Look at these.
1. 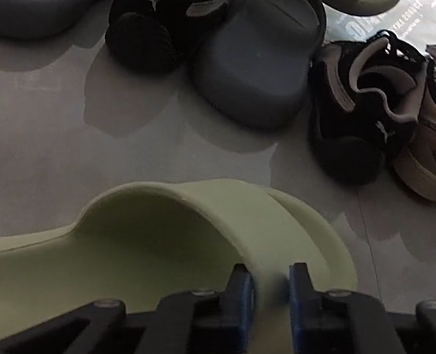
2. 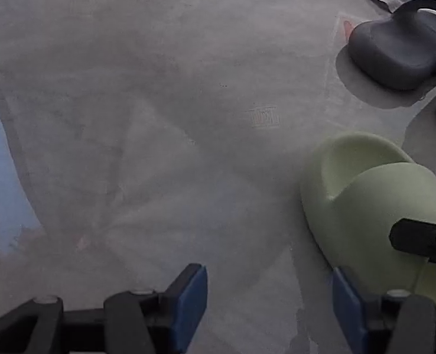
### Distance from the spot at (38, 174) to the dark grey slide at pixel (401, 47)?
about 40.0cm

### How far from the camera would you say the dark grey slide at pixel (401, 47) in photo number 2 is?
about 45.5cm

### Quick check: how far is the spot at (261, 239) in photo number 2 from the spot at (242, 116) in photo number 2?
about 11.0cm

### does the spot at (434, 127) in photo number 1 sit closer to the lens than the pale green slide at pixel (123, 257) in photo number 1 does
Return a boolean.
false

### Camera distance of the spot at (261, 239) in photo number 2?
about 28.6cm

